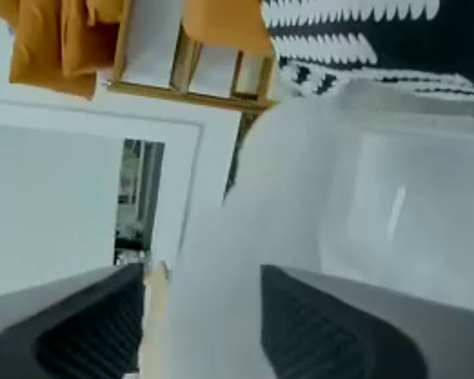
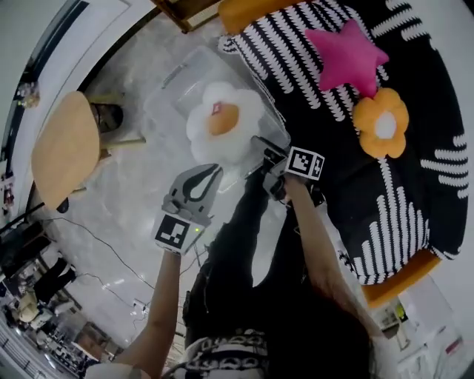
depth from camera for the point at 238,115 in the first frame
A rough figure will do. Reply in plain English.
The depth is 1246 mm.

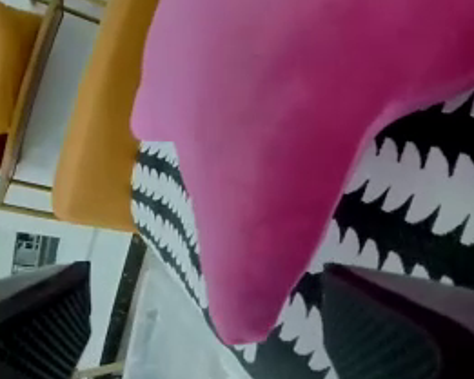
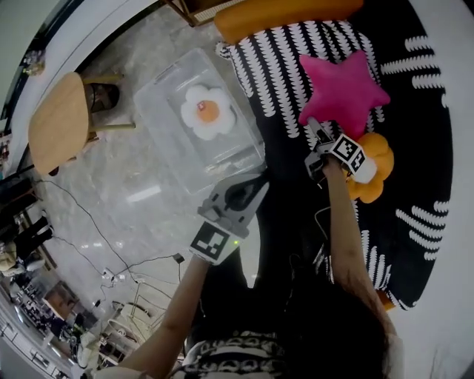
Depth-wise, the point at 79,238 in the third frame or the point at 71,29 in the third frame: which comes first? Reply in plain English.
The closer one is the point at 71,29 in the third frame.

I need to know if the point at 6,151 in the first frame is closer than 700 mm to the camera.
no

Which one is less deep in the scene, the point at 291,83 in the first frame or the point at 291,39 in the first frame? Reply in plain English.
That's the point at 291,39 in the first frame.

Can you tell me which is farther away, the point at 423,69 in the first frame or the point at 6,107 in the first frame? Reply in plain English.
The point at 6,107 in the first frame, it's more distant.

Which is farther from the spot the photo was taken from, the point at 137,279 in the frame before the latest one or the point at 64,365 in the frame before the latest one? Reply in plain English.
The point at 137,279 in the frame before the latest one lies farther out.

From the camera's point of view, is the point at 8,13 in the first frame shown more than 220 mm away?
yes

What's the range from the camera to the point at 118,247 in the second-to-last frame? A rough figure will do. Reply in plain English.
Depth: 1253 mm.

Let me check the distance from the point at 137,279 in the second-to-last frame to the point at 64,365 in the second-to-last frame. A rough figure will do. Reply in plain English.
Roughly 1445 mm.

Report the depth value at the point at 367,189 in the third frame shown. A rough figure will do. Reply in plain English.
Looks like 185 mm.

